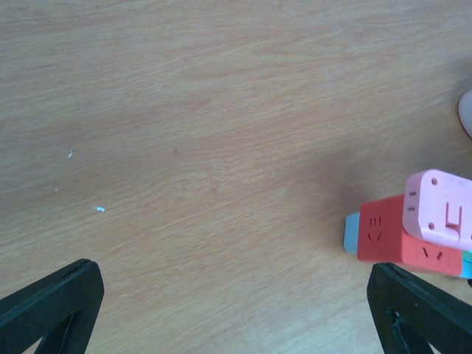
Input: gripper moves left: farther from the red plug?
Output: yep
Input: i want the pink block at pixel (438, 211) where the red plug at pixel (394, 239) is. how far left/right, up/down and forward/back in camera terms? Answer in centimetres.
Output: left by 2.6, down by 2.5, forward by 1.4
